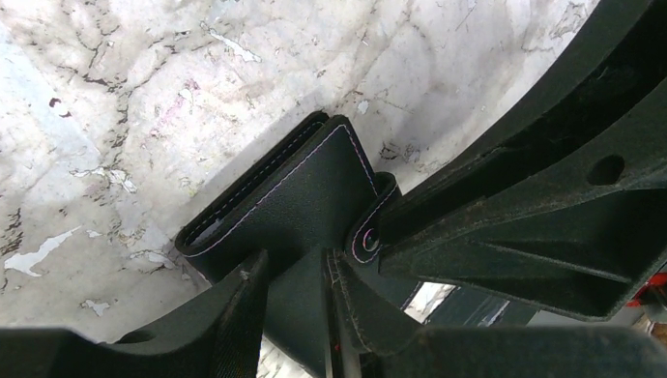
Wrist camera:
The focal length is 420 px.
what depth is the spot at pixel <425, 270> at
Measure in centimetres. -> 15.6 centimetres
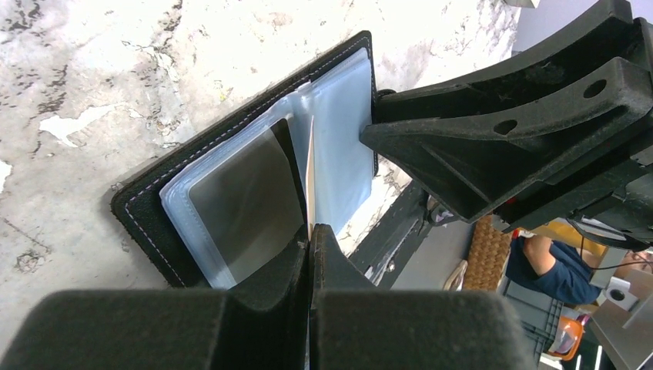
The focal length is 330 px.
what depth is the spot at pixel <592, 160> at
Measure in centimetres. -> 13.3 centimetres
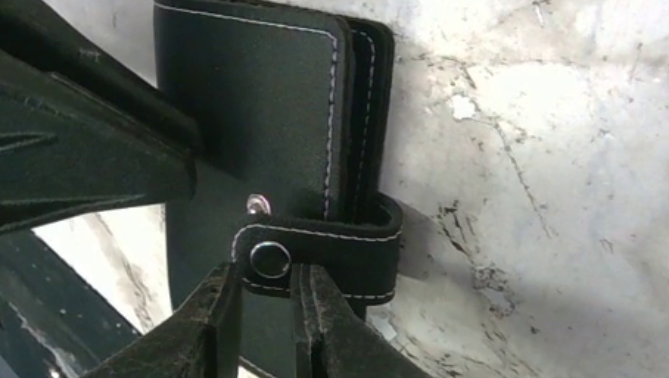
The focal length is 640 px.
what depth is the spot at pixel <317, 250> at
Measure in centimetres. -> 14.8 centimetres
